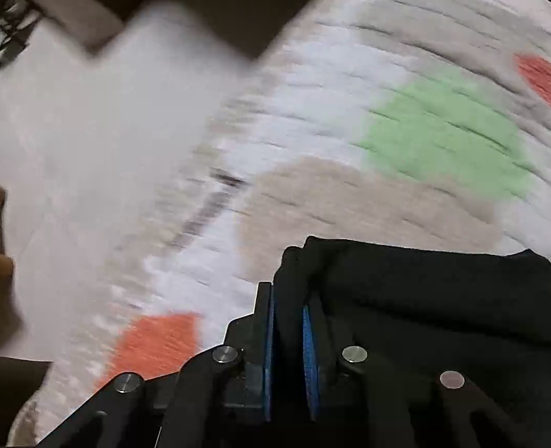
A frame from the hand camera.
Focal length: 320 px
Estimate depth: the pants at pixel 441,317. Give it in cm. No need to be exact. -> 11
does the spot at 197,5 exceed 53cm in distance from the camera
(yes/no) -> yes
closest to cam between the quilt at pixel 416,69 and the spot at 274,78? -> quilt at pixel 416,69
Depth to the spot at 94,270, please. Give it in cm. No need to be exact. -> 60
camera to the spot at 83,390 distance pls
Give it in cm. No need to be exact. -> 18
